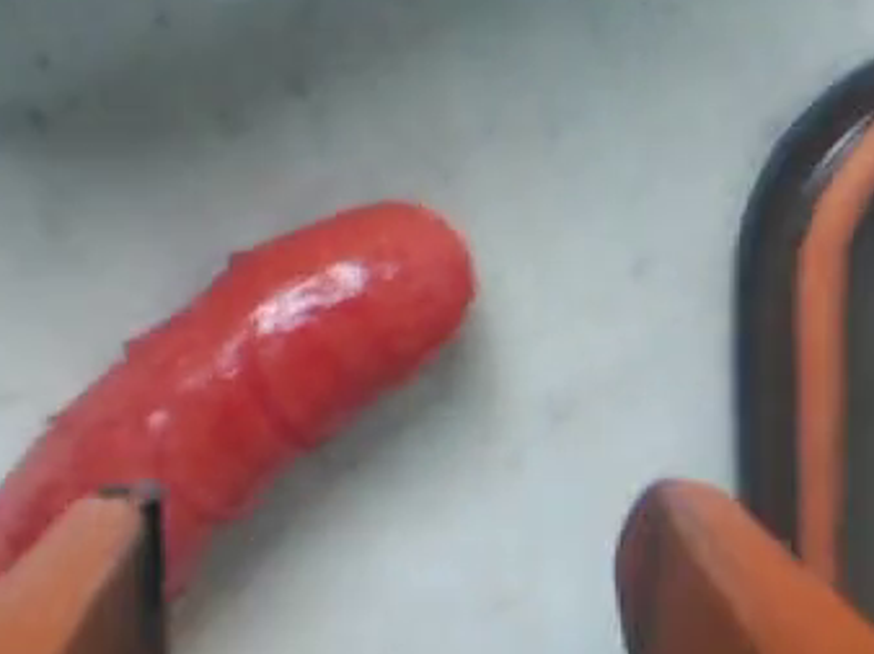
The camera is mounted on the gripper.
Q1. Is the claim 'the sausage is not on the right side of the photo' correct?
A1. Yes

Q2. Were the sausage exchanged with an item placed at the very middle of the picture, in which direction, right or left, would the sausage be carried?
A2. Right

